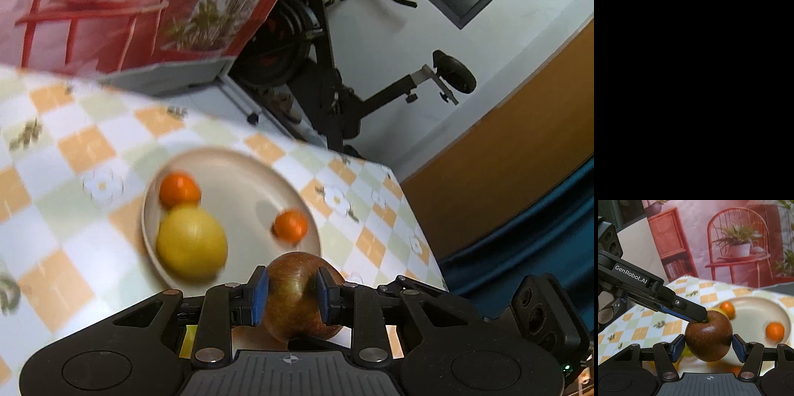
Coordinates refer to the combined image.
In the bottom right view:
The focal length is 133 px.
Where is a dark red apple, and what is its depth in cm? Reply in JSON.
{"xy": [708, 336], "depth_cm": 12.3}
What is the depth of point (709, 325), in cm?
12.7
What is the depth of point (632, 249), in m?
1.009
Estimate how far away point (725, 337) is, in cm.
12.8
